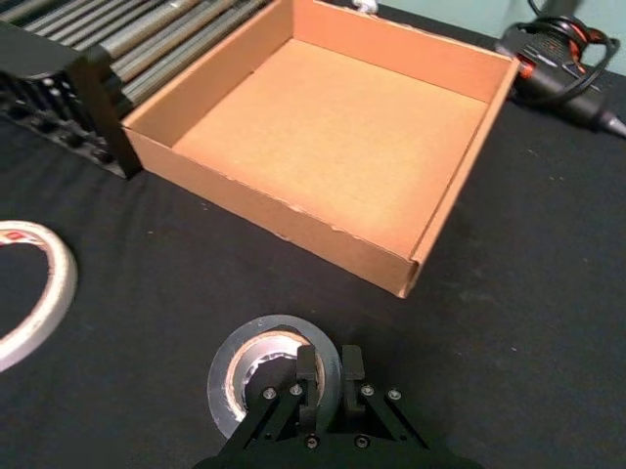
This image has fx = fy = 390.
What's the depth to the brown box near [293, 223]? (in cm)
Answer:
22 cm
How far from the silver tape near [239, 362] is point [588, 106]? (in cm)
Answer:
30 cm
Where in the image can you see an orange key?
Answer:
I don't see the orange key anywhere in the frame.
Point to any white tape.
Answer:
[57, 271]
